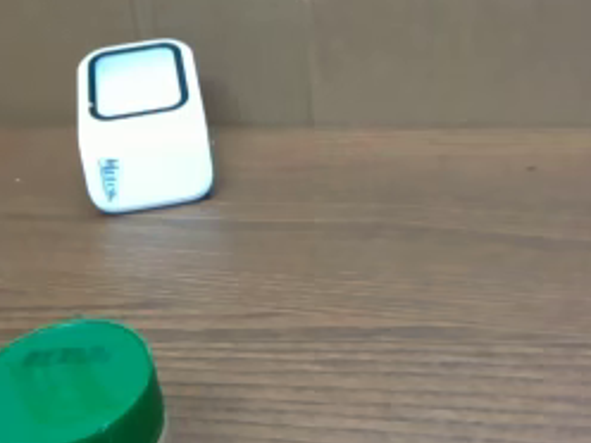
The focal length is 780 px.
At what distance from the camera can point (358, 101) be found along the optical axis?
637 millimetres

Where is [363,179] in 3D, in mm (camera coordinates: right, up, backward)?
(48, 31, -566)

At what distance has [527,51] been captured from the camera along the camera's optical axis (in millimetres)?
585

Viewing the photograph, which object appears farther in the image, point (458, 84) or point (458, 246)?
point (458, 84)

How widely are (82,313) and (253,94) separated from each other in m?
0.279

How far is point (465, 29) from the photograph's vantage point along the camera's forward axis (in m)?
0.587

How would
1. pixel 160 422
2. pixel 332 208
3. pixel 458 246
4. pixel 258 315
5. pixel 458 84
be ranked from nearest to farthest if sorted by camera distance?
pixel 160 422 < pixel 258 315 < pixel 458 246 < pixel 332 208 < pixel 458 84

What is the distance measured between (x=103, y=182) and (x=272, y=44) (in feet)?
0.628

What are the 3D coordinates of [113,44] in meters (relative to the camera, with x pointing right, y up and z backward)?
(-0.161, 0.157, -0.663)

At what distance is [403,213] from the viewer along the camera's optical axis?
1.705 ft

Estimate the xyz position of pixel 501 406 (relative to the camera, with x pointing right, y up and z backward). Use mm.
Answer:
(91, -82, -361)

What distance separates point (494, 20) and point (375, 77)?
0.101 meters

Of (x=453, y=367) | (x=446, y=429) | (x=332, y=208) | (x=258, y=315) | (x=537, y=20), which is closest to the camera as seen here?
(x=446, y=429)

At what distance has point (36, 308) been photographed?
455 mm

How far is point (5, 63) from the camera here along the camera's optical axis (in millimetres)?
701

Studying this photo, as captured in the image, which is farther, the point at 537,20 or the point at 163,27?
the point at 163,27

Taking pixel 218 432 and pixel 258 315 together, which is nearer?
pixel 218 432

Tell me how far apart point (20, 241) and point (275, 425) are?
0.257 m

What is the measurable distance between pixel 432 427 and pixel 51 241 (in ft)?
0.963

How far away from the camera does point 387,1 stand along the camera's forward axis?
0.590 m

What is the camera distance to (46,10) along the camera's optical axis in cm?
66.2

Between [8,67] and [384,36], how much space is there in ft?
1.166

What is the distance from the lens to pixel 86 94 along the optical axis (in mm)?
556
